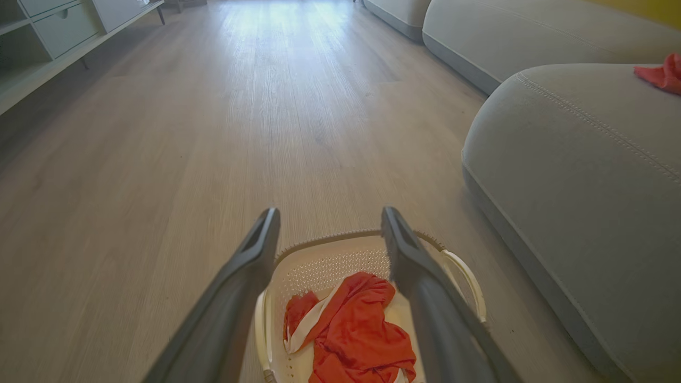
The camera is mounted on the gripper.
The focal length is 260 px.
Question: which one closer to camera, the basket seen at 329,260 or the spot at 599,43? Answer in a sentence.
Answer: The basket seen at 329,260 is closer.

Question: What's the camera depth reading for the spot at 591,146? Answer in a sentence.
Answer: The depth is 36.3 centimetres.

Question: how far apart the spot at 127,281 and the basket seen at 329,260
Tell me briefly.
Answer: 44.9 centimetres or so.

Question: How far does the spot at 599,43 sit from the spot at 304,319? Tell me briefly.
Answer: roughly 102.4 centimetres

